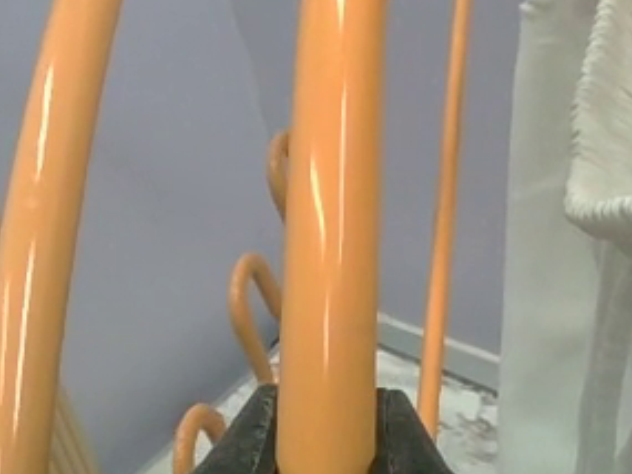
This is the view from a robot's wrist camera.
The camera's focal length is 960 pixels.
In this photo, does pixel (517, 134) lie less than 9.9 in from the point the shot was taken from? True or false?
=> false
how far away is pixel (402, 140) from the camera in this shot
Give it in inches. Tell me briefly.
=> Pixel (402, 140) sits 28.2 in from the camera.
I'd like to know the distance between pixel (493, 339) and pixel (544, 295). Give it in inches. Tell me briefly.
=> Pixel (493, 339) and pixel (544, 295) sit about 14.5 in from each other.
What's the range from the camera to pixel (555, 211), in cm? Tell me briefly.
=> The range from the camera to pixel (555, 211) is 38.8 cm.
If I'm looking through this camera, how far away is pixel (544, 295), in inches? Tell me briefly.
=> Relative to the camera, pixel (544, 295) sits at a depth of 15.7 in.
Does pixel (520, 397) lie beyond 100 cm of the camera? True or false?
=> false
